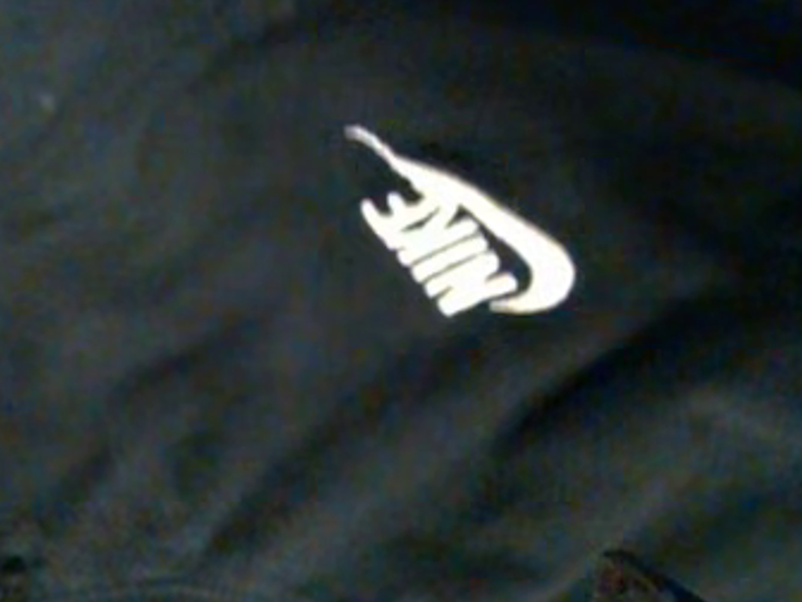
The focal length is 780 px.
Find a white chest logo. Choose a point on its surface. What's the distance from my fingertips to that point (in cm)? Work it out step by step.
Where the fingertips would meet: at (312, 596), depth ≈ 9.5 cm
White chest logo: at (430, 228), depth ≈ 15.0 cm
Ahead = object depth − fingertip depth = 15.0 − 9.5 = 5.5 cm
Right of the fingertips ≈ 2.2 cm
Down from the fingertips ≈ -5.2 cm
Total distance = √(ahead² + right² + down²) = √(5.5² + 2.2² + (-5.2)²) = 7.9 cm
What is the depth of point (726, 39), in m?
0.147
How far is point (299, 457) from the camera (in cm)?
15.3
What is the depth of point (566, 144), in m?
0.150
